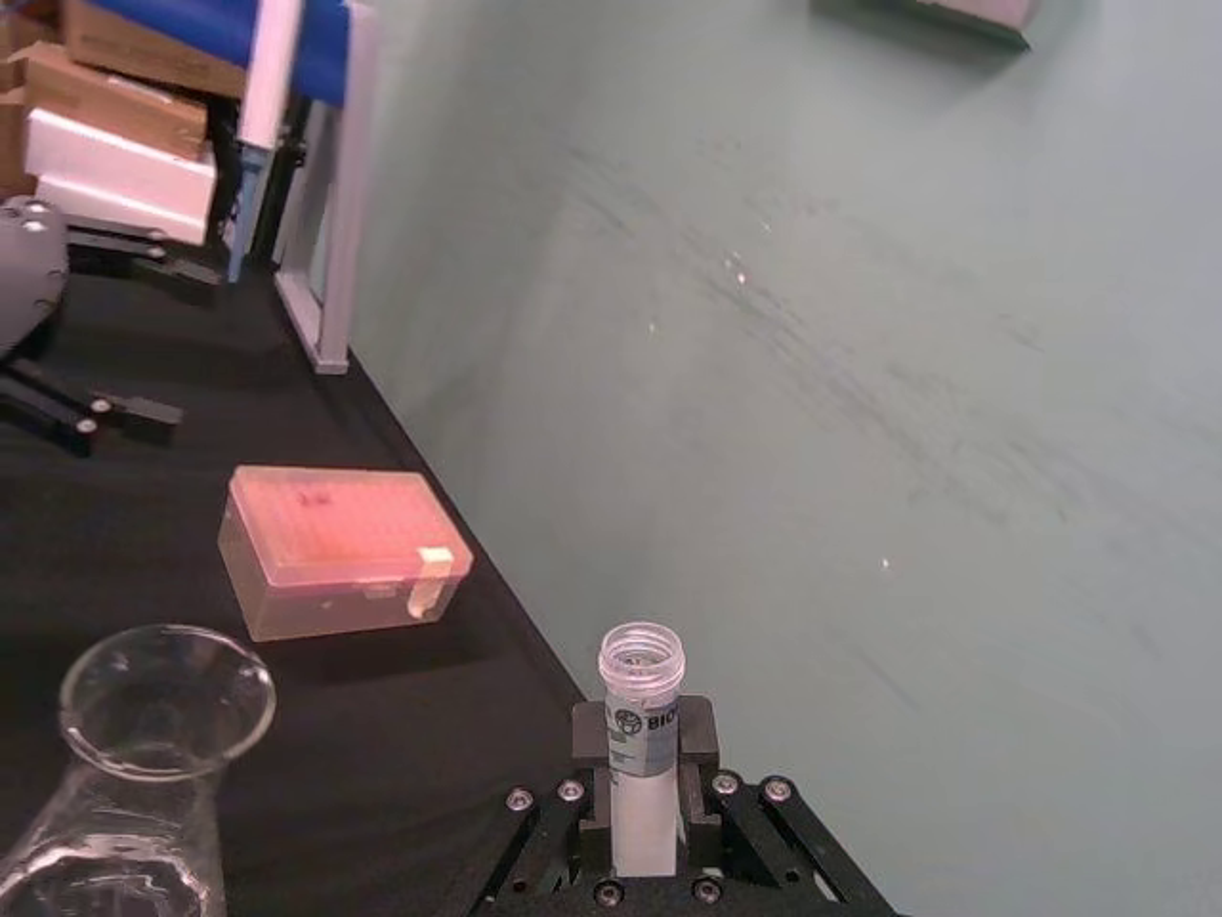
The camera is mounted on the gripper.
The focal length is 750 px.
Operator: The pink tip box width (mm)? Reply in plain English.
Robot: About 126mm.
Operator: How do the test tube and the pink tip box compare, which is closer to the camera? Reply in plain English.
Robot: Pretty sure it's the test tube.
